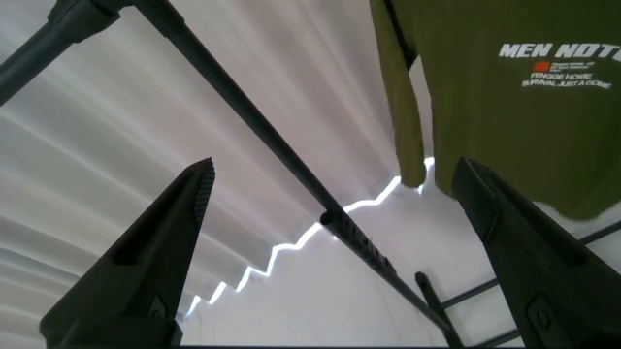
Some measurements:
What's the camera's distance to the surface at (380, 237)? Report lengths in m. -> 1.249
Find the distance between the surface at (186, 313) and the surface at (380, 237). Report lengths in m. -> 1.044
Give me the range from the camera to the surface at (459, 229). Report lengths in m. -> 1.103
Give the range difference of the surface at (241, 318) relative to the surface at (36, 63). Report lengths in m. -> 1.041
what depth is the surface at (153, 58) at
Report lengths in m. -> 0.816
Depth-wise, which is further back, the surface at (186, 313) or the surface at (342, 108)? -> surface at (186, 313)
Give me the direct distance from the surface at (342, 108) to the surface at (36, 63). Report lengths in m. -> 0.838
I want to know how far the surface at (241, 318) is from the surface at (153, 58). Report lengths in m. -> 1.097
